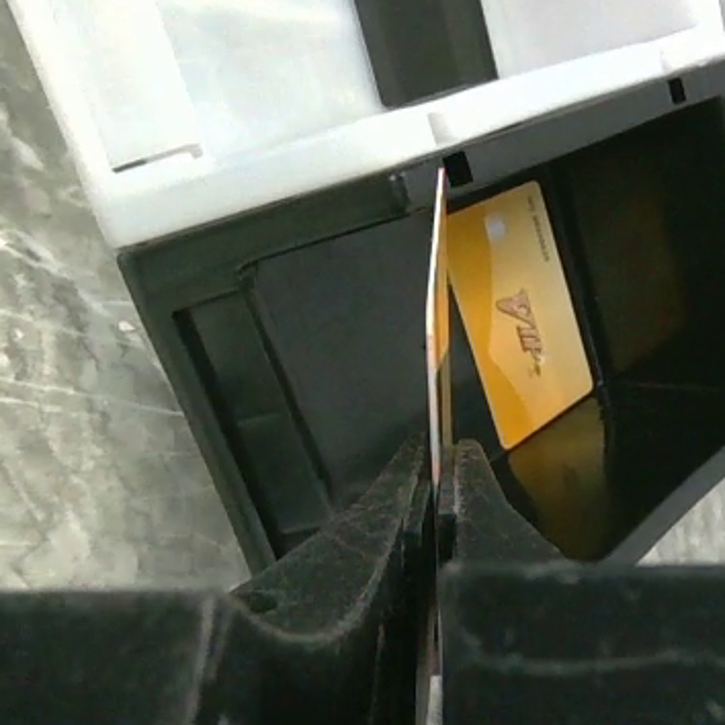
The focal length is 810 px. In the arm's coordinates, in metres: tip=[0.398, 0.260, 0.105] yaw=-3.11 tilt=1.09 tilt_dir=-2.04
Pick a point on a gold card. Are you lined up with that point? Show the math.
Gold card: pixel (506, 269)
Going straight down, the gripper lands at: (306, 429)
Error right in the image ≈ 0.104 m
Error up in the image ≈ 0.050 m
Image right, in the arm's axes = (cos(yaw), sin(yaw)) = (cos(-3.11), sin(-3.11)) = (-1.000, -0.032)
Image up, in the arm's axes = (-sin(yaw), cos(yaw)) = (0.032, -1.000)
Move = error right * image right + error up * image up = 0.104 * (-1.000, -0.032) + 0.050 * (0.032, -1.000) = (-0.102, -0.053) m
New position = tip + move = (0.398, 0.260) + (-0.102, -0.053) = (0.296, 0.207) m
Distance to move = sqrt((-0.102)^2 + (-0.053)^2) = 0.115 m
Lined up (within 0.02 m)? 0.115 >= 0.02, so no
